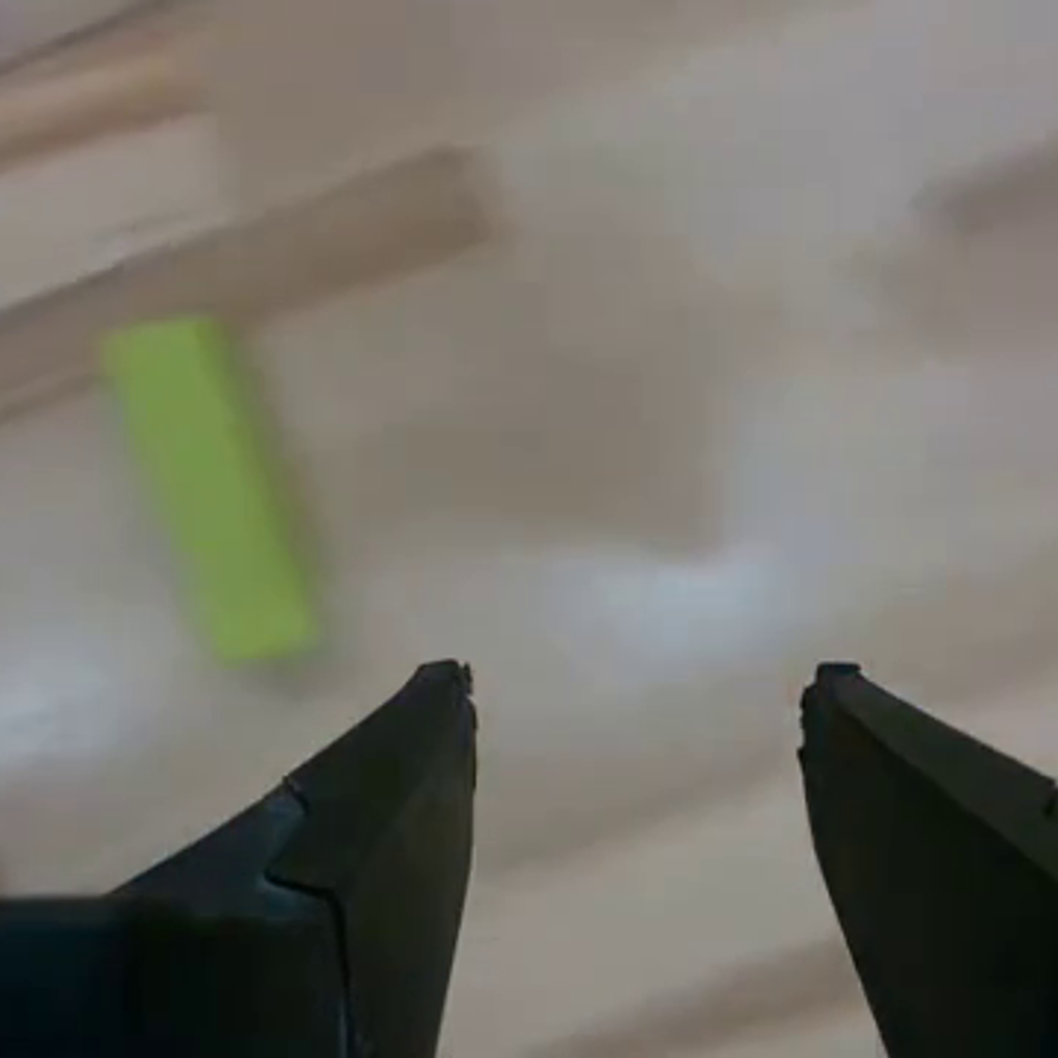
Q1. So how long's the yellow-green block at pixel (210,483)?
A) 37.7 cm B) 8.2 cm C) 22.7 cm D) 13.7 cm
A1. B) 8.2 cm

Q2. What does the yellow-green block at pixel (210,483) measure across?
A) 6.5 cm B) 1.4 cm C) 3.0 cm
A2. C) 3.0 cm

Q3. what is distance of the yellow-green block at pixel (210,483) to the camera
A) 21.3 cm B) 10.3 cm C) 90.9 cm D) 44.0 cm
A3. A) 21.3 cm

